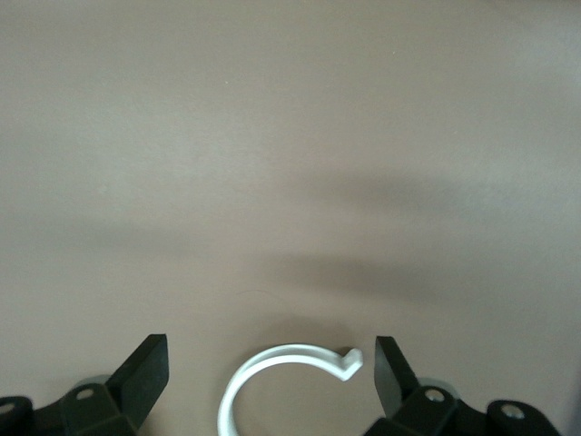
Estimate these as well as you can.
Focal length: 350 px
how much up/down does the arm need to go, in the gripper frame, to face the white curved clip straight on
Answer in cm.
down: 10.4cm
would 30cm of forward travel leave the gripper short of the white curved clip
no
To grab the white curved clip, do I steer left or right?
right
